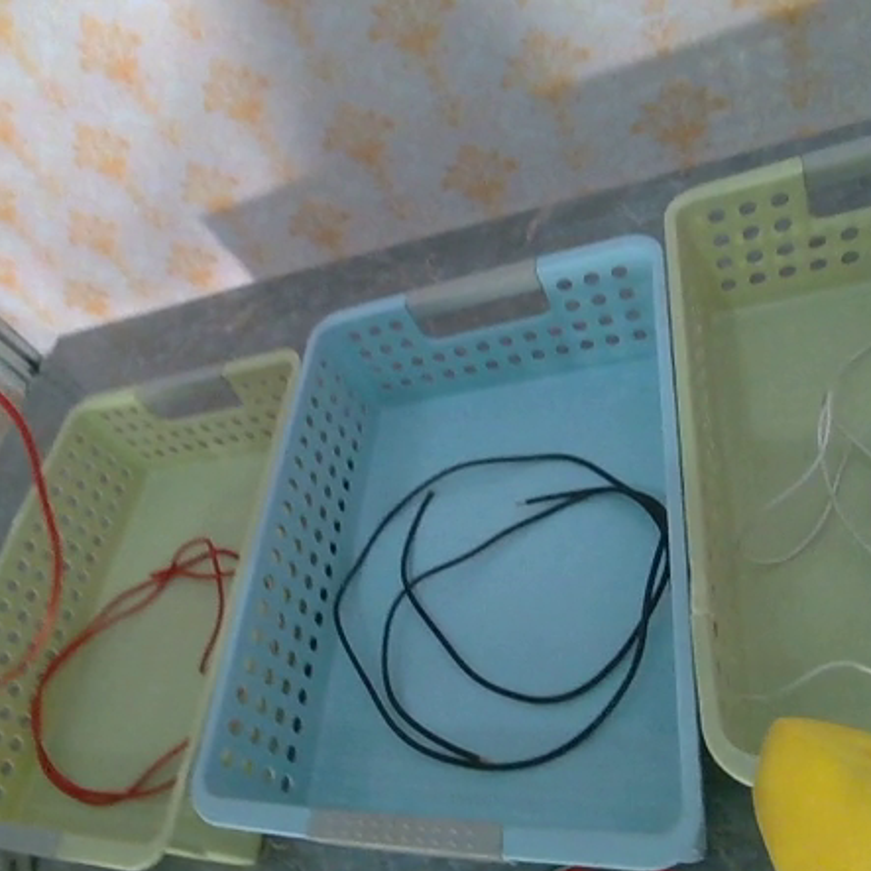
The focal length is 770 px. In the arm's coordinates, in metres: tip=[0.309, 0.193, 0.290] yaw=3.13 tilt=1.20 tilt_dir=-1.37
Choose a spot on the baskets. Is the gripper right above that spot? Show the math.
Baskets: pixel (295, 588)
Going straight down, the gripper lands: below the image
Offset right in the image ≈ -0.164 m
Offset up in the image ≈ 0.181 m
Image right, in the arm's axes = (cos(yaw), sin(yaw)) = (cos(3.13), sin(3.13)) = (-1.000, 0.012)
Image up, in the arm's axes = (-sin(yaw), cos(yaw)) = (-0.012, -1.000)
Move = offset right × image right + offset up × image up = -0.164 × (-1.000, 0.012) + 0.181 × (-0.012, -1.000) = (0.162, -0.183) m
Target = tip + move = (0.309, 0.193) + (0.162, -0.183) = (0.471, 0.010) m
Distance to move = √(0.162² + (-0.183)²) = 0.244 m
Lined up (within 0.02 m)? 0.244 ≥ 0.02, so no
